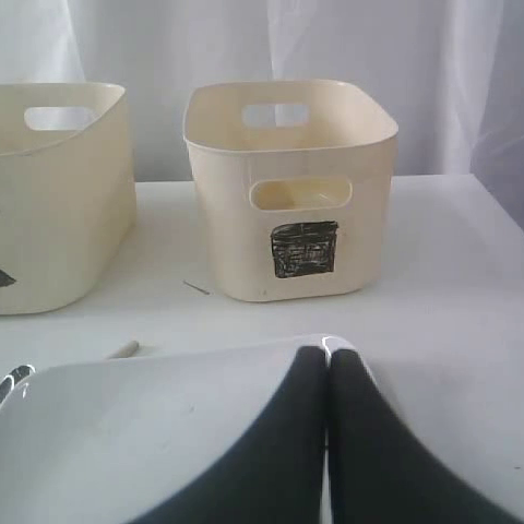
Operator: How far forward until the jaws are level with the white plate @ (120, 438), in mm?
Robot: 173 mm in the pointing direction.
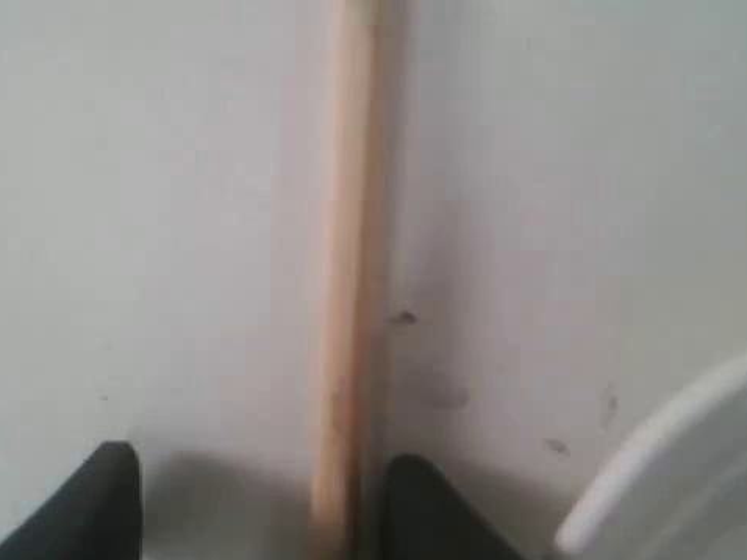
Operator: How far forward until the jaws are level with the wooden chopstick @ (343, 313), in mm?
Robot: 11 mm in the pointing direction.
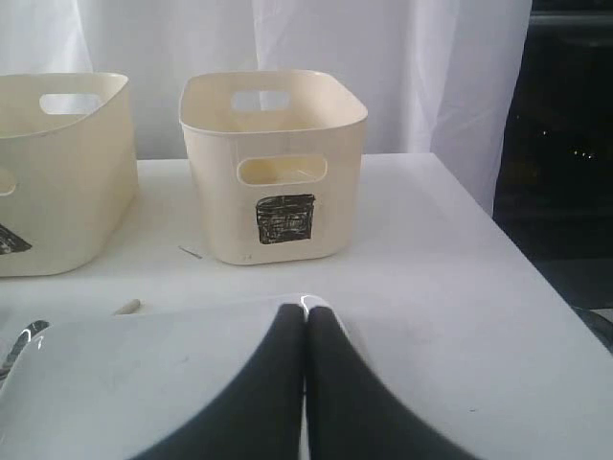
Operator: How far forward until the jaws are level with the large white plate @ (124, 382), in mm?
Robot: 174 mm in the pointing direction.
